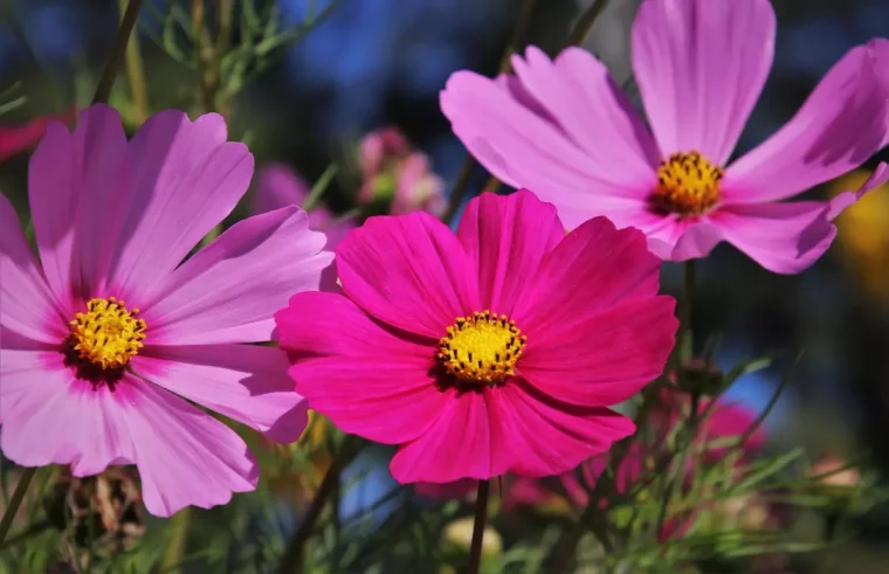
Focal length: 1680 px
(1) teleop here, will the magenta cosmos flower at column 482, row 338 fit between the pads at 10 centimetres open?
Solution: Yes
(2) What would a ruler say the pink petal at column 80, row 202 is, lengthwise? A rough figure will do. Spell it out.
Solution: Four centimetres
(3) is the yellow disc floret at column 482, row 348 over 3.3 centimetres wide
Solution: No
